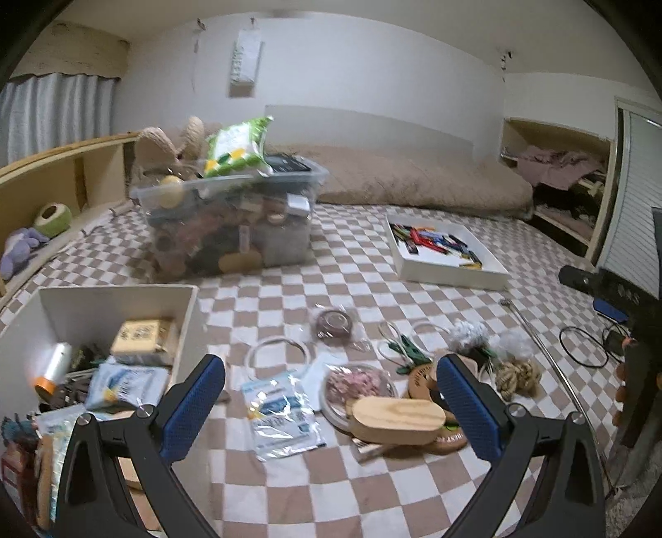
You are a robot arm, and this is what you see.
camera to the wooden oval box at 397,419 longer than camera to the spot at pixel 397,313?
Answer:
Nope
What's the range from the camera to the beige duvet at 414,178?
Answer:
908 millimeters
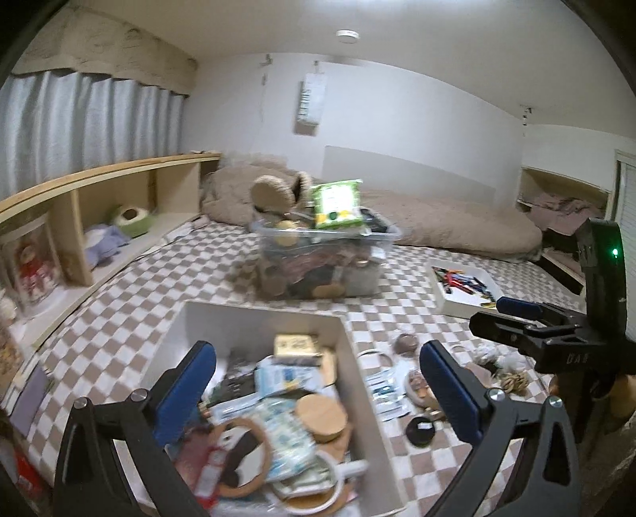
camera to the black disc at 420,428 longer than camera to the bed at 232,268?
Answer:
Nope
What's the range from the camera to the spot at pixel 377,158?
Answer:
1233 millimeters
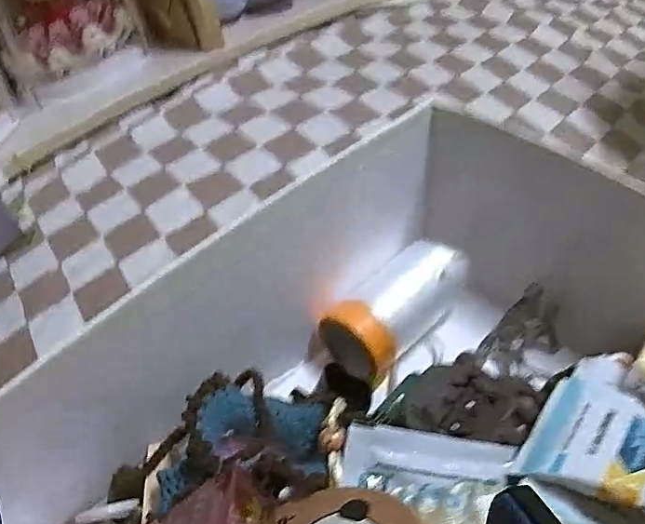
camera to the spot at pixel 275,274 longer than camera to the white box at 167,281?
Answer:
Yep
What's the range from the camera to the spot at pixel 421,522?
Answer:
170 millimeters
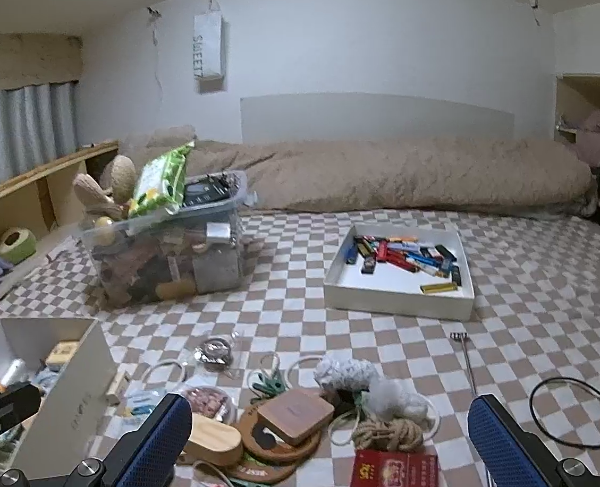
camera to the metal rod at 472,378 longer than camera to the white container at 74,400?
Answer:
Yep
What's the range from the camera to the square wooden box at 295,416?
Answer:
333 millimeters
